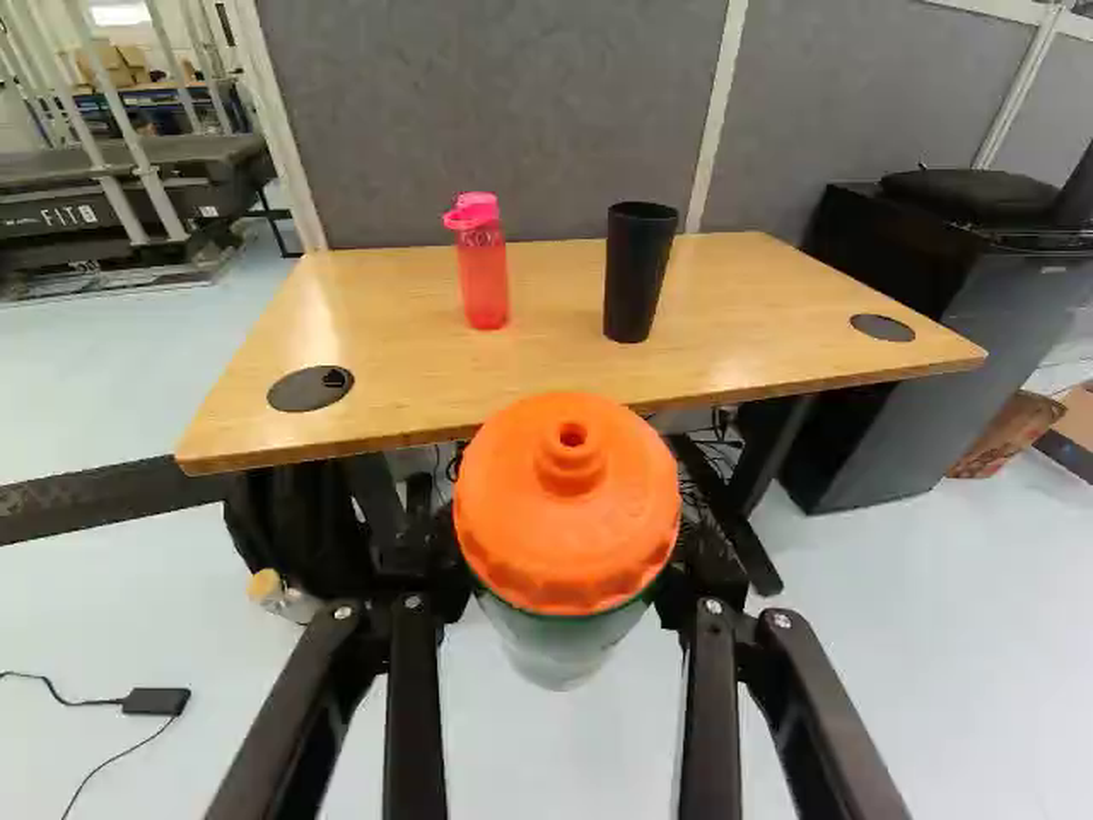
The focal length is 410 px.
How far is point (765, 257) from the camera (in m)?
0.891
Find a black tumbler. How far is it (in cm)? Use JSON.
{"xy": [639, 226], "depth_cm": 47.8}
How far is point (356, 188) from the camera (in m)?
0.801
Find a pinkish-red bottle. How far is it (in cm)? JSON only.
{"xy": [475, 214], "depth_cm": 50.6}
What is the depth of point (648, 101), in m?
0.826
